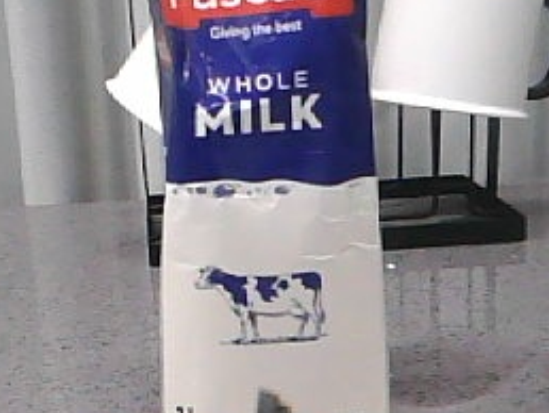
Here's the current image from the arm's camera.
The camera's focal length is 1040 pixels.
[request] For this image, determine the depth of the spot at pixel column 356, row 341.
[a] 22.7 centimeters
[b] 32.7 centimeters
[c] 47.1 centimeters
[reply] b
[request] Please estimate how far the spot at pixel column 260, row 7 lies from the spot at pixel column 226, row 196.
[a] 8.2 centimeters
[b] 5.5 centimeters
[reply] b
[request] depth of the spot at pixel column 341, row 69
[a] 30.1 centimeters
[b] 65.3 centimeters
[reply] a
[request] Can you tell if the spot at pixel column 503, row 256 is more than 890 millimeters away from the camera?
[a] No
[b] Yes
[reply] a
